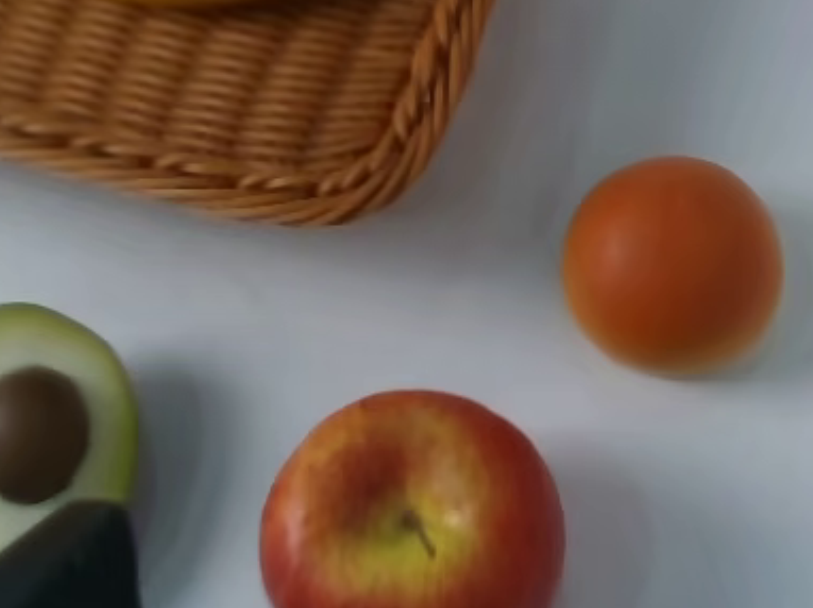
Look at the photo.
Question: How far are the gripper fingertips from the basket at [292, 143]?
Options: 18.1 centimeters | 32.4 centimeters
Answer: 32.4 centimeters

